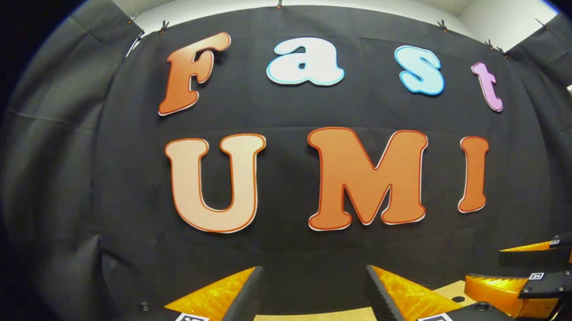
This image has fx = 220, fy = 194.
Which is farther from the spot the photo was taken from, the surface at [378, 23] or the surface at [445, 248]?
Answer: The surface at [378, 23].
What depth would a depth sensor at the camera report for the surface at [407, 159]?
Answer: ~19.6in.
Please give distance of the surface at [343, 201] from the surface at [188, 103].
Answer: ~21.0in.
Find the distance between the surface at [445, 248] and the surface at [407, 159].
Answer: ~13.8in.
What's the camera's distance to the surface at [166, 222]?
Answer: ~22.6in.
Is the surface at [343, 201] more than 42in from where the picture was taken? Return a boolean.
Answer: False
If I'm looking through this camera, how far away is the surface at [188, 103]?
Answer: ~22.2in.
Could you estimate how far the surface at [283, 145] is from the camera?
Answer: ~21.1in.
